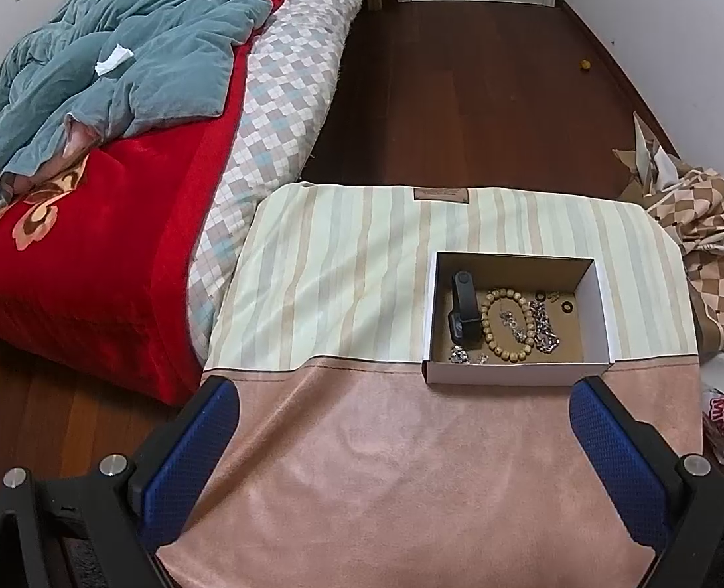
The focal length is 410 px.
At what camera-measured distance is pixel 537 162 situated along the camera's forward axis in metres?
1.16

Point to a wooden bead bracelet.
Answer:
(507, 322)

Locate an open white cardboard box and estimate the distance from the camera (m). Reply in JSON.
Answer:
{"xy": [499, 375], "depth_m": 0.370}

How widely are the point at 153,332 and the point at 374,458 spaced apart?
334 millimetres

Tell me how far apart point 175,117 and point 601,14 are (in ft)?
6.05

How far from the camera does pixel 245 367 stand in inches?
17.59

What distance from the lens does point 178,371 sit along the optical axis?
0.54m

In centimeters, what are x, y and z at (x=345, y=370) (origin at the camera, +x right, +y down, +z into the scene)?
(-1.8, 8.1, 42.7)

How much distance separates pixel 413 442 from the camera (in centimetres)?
38.8

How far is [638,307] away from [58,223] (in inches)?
34.70

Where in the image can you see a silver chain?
(543, 328)

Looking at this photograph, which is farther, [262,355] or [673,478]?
[262,355]

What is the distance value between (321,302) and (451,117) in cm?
109.3

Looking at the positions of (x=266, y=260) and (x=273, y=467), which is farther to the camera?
(x=266, y=260)

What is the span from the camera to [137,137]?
640 mm

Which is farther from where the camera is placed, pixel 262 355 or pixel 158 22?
pixel 158 22

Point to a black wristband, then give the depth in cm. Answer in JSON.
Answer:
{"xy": [464, 312], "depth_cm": 39.8}

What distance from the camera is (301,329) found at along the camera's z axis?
0.46m

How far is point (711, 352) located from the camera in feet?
2.09

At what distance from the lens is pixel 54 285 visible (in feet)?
1.65

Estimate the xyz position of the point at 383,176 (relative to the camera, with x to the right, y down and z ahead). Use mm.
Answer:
(64, -354, 1196)

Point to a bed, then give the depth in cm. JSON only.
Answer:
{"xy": [87, 182], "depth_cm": 59.3}
